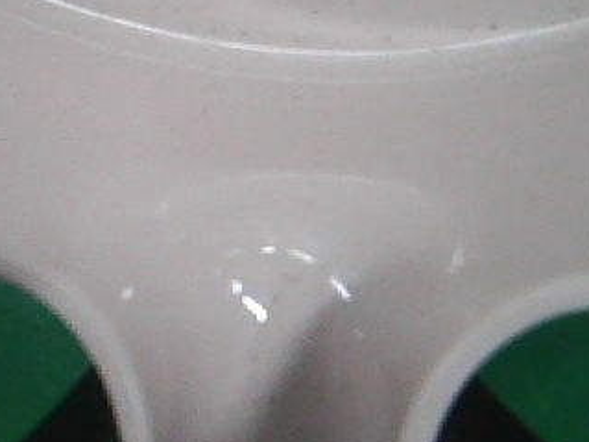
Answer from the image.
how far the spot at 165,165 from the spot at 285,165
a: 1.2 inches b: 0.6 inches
b
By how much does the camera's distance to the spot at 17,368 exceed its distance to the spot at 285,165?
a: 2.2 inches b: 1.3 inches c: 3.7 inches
c
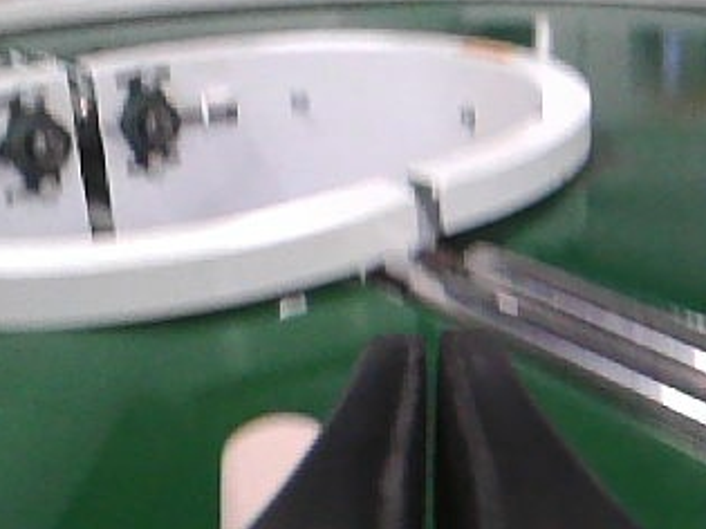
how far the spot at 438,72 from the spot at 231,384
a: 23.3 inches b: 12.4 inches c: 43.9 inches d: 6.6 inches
a
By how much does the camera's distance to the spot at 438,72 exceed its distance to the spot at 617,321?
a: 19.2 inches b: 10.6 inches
a
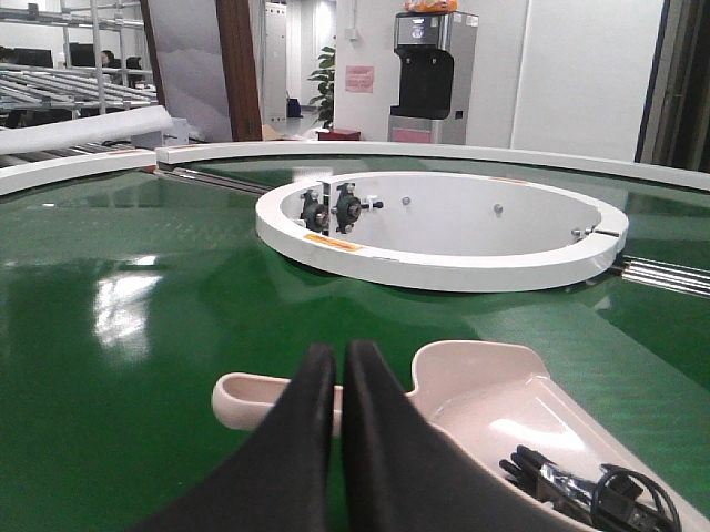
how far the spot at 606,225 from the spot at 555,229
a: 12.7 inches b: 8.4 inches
b
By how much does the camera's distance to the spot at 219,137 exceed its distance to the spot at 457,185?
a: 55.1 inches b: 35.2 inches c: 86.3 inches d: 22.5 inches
b
